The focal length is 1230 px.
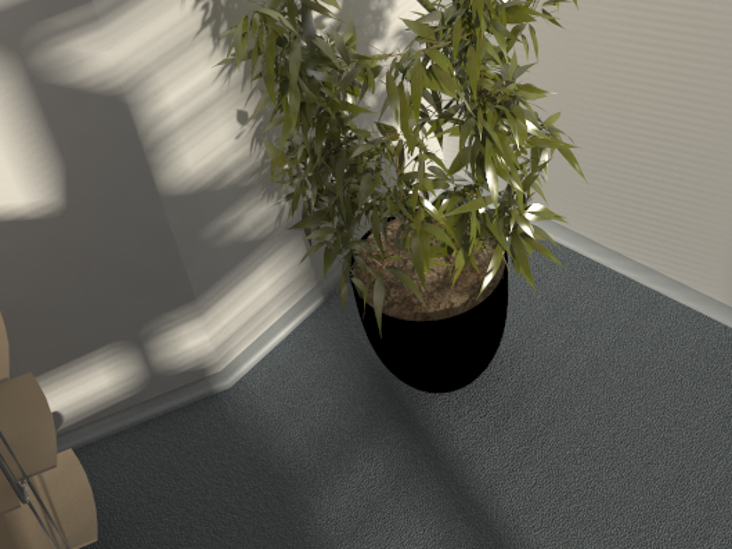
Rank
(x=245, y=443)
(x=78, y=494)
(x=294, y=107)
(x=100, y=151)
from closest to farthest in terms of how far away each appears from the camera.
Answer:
(x=294, y=107) < (x=100, y=151) < (x=78, y=494) < (x=245, y=443)

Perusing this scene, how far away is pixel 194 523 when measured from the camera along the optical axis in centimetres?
256

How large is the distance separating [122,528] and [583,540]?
936 mm

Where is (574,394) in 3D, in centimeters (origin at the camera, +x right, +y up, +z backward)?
(45, -26, -265)

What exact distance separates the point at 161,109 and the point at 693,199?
1119 mm

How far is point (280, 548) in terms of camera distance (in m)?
2.49

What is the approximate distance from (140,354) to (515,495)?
84 centimetres

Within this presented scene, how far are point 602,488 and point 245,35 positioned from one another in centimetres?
116

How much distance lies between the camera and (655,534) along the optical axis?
2390mm

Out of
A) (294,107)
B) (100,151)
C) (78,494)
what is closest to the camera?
(294,107)

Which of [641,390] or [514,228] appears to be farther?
[641,390]

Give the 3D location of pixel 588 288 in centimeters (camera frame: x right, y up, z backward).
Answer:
(52, -3, -285)

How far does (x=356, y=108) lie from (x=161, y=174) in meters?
0.41

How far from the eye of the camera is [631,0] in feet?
7.68

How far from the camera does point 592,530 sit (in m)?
2.42

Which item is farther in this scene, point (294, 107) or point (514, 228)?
point (514, 228)

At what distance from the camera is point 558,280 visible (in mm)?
2878

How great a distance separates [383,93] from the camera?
2.81 m

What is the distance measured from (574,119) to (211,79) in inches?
32.1

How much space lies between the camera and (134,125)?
2.27 metres

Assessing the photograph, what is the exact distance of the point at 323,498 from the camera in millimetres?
2559

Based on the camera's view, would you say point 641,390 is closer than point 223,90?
No

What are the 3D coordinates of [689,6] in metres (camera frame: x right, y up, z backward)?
(0.61, 0.51, -2.25)
